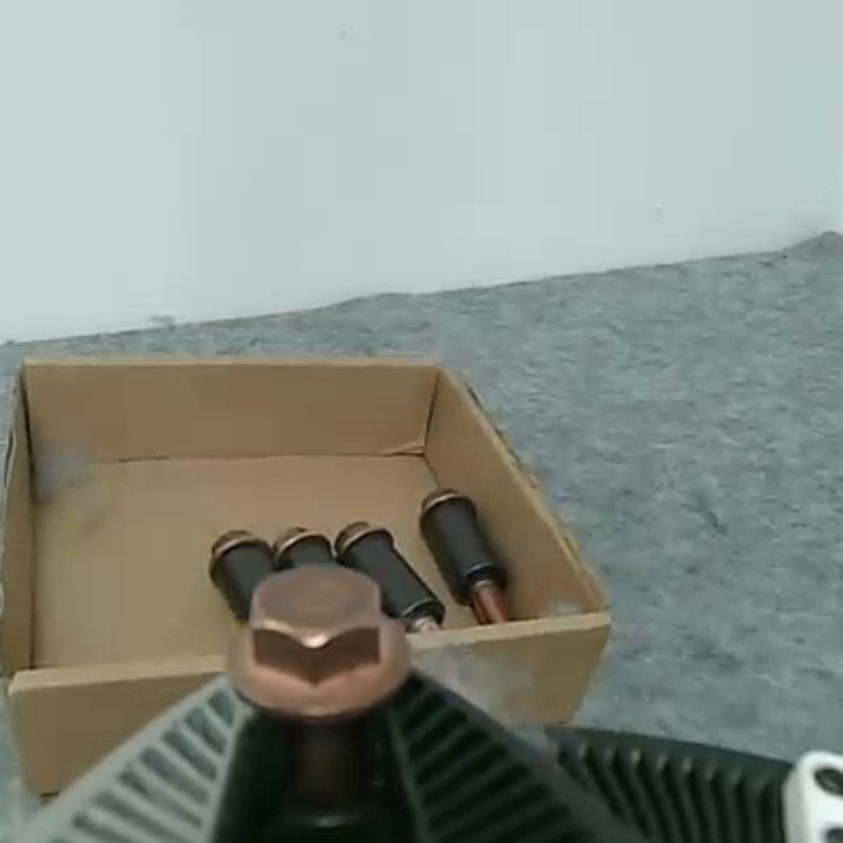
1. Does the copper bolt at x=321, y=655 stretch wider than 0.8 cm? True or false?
true
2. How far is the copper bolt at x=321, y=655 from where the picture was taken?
10.5 cm
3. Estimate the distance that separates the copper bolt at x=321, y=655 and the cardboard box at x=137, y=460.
26.3 cm
